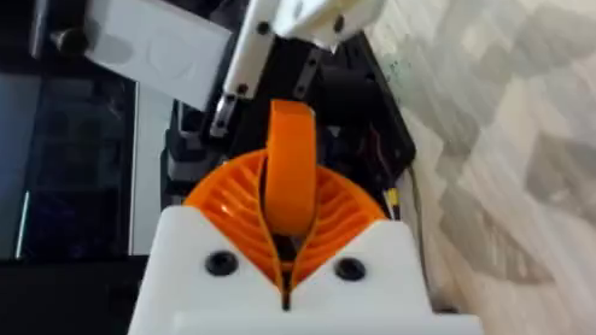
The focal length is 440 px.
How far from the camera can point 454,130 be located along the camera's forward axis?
1.198 feet

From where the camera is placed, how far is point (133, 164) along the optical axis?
3.223m

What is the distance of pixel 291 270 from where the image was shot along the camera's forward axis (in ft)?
0.494

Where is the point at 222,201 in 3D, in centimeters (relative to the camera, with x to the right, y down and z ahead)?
(-2.9, 1.3, 16.6)

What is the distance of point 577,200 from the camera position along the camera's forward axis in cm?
26.9

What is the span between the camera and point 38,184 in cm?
323.9

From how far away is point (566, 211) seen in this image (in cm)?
27.5

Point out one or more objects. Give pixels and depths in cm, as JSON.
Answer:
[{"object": "orange wedge", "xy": [291, 166], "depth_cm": 17.5}]

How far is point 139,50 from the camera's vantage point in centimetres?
27.4

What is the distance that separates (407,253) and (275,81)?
0.512 feet

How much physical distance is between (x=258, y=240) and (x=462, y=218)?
24.6 cm

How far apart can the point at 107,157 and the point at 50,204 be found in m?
0.542

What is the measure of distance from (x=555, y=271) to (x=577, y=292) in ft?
0.053

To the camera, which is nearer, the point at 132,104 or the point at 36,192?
the point at 36,192

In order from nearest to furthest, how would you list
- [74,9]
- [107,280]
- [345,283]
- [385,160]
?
1. [345,283]
2. [74,9]
3. [385,160]
4. [107,280]

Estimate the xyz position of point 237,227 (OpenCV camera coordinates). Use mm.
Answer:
(-22, 21, 159)

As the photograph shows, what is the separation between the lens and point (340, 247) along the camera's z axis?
0.158 meters

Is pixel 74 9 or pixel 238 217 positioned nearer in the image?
pixel 238 217
